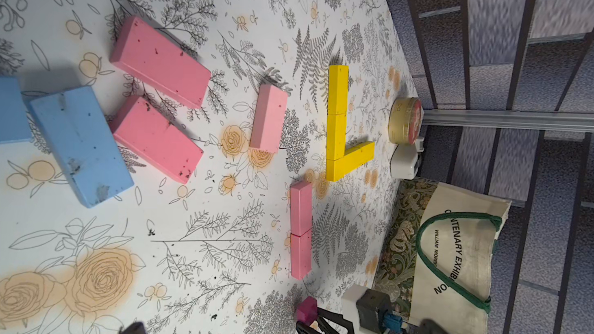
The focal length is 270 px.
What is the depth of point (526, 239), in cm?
67.6
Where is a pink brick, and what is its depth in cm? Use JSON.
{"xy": [273, 98], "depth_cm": 26.6}
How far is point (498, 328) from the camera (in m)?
0.665
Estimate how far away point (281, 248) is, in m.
0.348
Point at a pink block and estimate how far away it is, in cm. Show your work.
Position in the image: (145, 54)
Opposite edges: (150, 85), (174, 43)
Span in pixels = √((174 - 150)² + (85 - 43)²) = 48 px
Real span ≈ 3.1 cm
Distance from the camera = focal length × real span / span in pixels = 270 × 3.1 / 48 = 17.4 cm
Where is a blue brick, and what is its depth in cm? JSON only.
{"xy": [67, 113], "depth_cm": 14.4}
